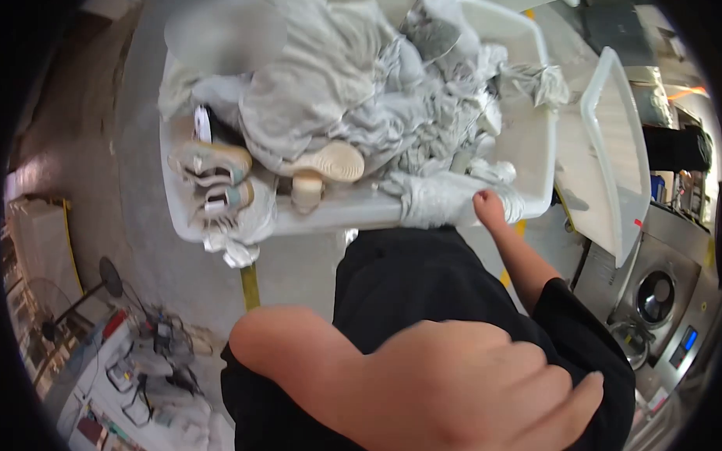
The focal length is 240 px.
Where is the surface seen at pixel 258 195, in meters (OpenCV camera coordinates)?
(-0.251, -0.075, 0.546)

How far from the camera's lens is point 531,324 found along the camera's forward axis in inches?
8.32

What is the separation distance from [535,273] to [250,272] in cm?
155.8

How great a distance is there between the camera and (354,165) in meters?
0.615

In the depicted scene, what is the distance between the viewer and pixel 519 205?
67.8 centimetres

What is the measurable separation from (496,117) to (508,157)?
18.4cm

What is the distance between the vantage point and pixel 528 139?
28.02 inches

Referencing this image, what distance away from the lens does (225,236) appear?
0.571 meters

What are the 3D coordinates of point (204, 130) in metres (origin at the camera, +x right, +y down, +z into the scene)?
(-0.370, -0.226, 0.446)

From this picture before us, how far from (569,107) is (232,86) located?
133.7 cm

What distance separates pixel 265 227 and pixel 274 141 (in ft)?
0.721

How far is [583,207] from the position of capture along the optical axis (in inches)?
45.45

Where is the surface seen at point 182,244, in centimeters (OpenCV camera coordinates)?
(-120.0, 11.3, 128.7)

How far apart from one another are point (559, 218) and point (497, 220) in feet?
5.405

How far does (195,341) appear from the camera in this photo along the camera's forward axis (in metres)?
1.678

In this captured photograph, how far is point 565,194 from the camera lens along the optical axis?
1225 mm

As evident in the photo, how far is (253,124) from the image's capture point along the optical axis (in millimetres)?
455

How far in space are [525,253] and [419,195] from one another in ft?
1.114
